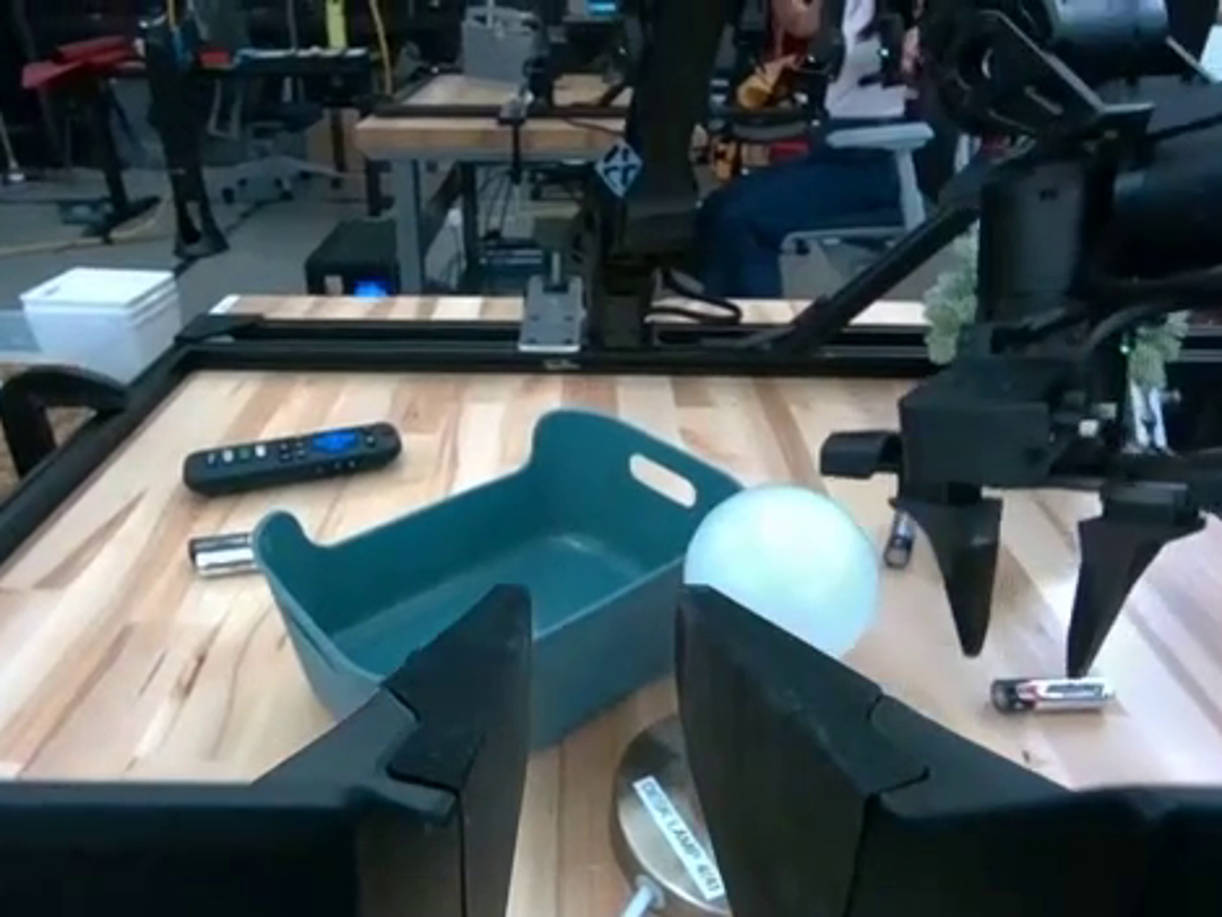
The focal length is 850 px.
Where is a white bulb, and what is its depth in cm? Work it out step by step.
Location: (777, 545)
Edge pixels: (710, 516), (874, 600)
Span in pixels = sqrt((874 - 710)**2 + (600 - 516)**2) = 184 px
Physical span ~ 5.3 cm
Distance from the camera = focal length * physical span / span in pixels = 850 * 5.3 / 184 = 24.5 cm
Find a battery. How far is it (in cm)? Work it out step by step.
Location: (1022, 694)
Edge pixels: (991, 695), (1113, 695)
Span in pixels = 1113 - 991 = 122 px
Physical span ~ 5.3 cm
Distance from the camera = focal length * physical span / span in pixels = 850 * 5.3 / 122 = 36.9 cm
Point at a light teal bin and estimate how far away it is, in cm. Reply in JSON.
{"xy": [564, 530], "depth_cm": 48.2}
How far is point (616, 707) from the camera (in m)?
0.385
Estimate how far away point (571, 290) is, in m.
0.801
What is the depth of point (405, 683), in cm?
7.6
